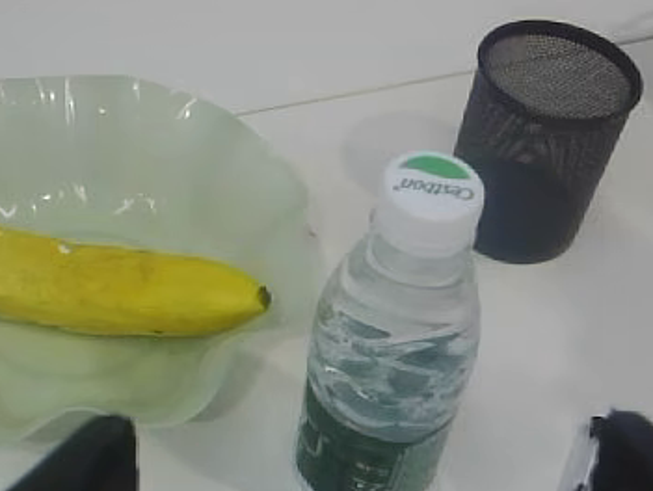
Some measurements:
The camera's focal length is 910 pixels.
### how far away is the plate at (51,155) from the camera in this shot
Roughly 0.477 m

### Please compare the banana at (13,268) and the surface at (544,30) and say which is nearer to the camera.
The banana at (13,268)

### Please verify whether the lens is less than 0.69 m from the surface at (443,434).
Yes

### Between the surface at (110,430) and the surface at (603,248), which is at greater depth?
The surface at (603,248)

